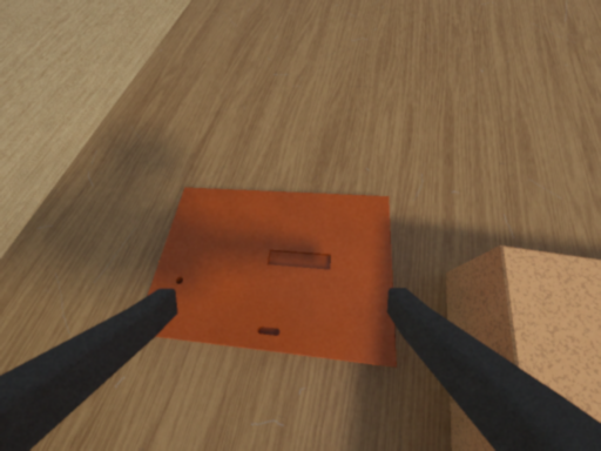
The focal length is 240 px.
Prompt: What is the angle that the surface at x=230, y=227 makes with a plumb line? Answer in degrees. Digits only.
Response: 90

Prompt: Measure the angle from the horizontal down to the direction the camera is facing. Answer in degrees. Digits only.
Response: 65

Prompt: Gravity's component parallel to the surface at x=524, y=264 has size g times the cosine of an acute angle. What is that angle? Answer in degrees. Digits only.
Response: 90

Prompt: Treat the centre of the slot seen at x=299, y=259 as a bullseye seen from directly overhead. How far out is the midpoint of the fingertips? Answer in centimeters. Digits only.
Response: 3.3

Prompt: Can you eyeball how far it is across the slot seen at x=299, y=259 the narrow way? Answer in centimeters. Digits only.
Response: 1.0

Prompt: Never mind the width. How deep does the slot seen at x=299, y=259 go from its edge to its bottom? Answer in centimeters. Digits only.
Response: 0.4

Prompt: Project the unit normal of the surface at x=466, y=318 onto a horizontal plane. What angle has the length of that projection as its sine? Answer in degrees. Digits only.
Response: 90

